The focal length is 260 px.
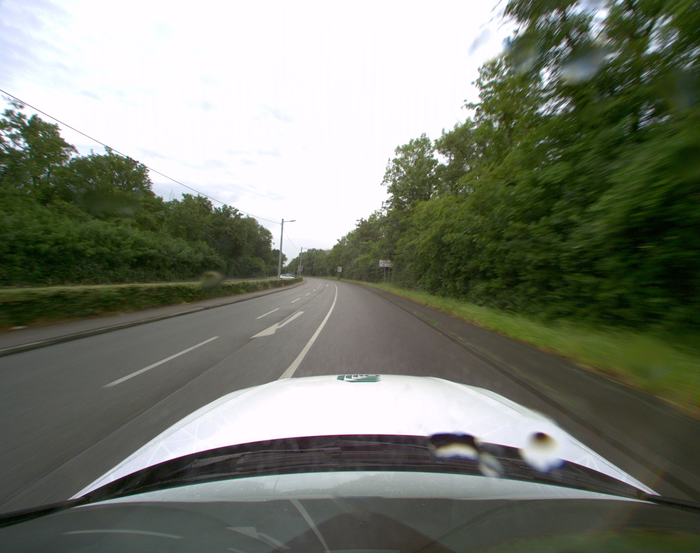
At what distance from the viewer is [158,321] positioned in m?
8.81

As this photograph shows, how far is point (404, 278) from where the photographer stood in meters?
26.2

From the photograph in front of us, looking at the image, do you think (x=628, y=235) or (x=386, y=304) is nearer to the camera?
(x=628, y=235)

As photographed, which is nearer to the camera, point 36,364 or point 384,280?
point 36,364

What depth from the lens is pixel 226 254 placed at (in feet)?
217

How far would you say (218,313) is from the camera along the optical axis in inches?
431

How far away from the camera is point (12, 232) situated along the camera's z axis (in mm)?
19014

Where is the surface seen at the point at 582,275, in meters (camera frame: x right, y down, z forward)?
(6.43, 0.01, 7.41)

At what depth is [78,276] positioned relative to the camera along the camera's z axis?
24456 mm

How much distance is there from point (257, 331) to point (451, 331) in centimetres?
522

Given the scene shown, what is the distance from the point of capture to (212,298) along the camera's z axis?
50.5 feet

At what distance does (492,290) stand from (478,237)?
2563mm

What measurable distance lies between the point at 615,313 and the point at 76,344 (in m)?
11.9

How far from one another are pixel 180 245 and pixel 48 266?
58.8 feet

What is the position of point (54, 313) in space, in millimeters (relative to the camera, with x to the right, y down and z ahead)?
(-8437, 1055, 7360)

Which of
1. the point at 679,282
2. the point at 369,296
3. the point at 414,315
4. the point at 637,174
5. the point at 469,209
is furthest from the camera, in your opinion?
the point at 369,296

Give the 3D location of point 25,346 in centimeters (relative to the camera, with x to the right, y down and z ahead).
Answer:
(-674, 144, 536)

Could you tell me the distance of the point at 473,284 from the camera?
1313 cm

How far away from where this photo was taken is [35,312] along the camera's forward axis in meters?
6.95

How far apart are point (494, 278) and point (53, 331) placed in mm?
13218

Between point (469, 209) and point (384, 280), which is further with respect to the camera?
point (384, 280)

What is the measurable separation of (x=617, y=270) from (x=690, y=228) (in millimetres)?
1295

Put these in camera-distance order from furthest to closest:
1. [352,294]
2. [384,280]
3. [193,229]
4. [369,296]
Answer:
1. [193,229]
2. [384,280]
3. [352,294]
4. [369,296]
